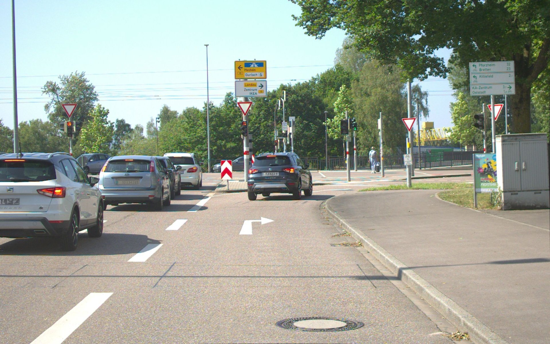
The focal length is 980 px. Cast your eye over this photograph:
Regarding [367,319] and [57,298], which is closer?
[367,319]

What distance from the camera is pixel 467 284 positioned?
10.6 m

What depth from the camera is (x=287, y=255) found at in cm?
1483

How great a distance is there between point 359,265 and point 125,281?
344cm

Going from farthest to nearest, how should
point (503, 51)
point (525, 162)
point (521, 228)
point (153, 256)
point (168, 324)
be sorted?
point (503, 51) > point (525, 162) > point (521, 228) > point (153, 256) > point (168, 324)

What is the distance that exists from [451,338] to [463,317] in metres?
0.52

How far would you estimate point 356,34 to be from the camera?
82.6ft

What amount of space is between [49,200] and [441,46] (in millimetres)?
14019

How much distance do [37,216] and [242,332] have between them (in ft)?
22.3

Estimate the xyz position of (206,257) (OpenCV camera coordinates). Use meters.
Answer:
(-0.99, 1.31, 14.59)

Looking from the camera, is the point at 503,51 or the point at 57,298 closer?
the point at 57,298

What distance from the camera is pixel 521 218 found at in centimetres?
1898

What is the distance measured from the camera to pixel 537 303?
9.18 metres

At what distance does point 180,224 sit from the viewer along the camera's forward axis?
21026 mm

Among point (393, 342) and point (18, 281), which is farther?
point (18, 281)

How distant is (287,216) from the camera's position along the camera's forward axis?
2388 cm

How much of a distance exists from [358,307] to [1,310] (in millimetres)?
3510

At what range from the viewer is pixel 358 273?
12680 millimetres

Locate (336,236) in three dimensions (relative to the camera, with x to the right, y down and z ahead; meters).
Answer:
(1.18, 1.25, 18.26)

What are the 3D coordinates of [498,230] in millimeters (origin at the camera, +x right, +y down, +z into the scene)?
(3839, 1047, 16714)

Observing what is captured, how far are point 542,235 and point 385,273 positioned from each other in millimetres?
4138

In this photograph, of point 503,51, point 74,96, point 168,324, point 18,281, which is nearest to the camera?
point 168,324

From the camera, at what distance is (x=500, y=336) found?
7690mm
